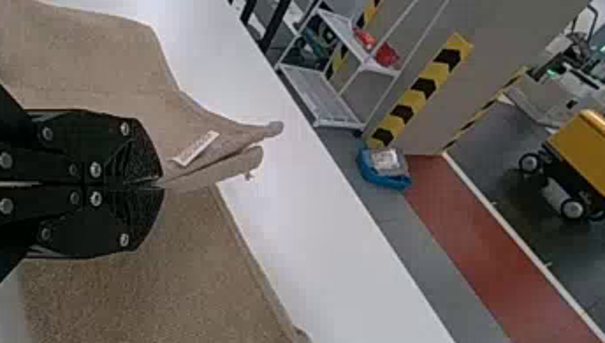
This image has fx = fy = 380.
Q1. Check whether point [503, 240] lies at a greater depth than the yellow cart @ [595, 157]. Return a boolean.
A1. false

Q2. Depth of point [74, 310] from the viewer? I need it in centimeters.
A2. 22.8 cm

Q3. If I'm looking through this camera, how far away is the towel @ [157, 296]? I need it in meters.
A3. 0.259 m

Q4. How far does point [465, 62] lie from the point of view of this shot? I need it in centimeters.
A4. 211.5 cm

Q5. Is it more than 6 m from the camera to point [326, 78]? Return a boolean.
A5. false

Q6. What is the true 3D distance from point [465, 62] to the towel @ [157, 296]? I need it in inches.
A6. 86.9 in

